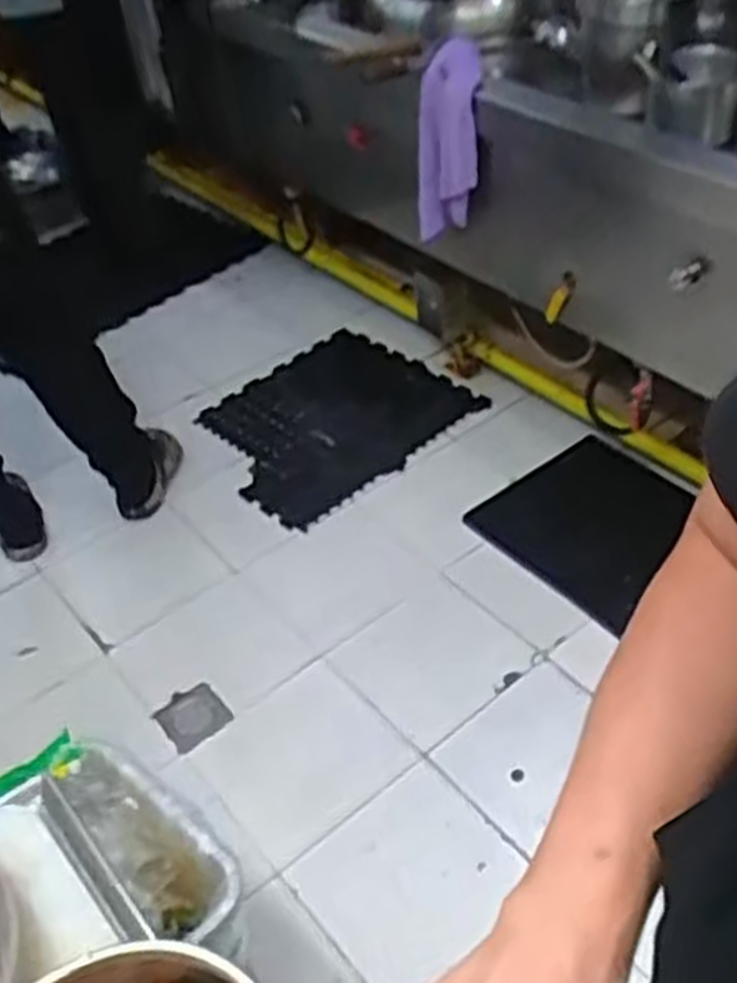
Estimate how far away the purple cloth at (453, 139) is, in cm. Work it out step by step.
Edge pixels: (448, 39), (440, 234)
Physical size ≈ 35.4 cm
Size in the image = √((448 - 440)² + (234 - 39)²) = 195 px
Focal length ≈ 990 px
Distance = focal length × physical size / size in the image = 990 × 35.4 / 195 = 179.7 cm
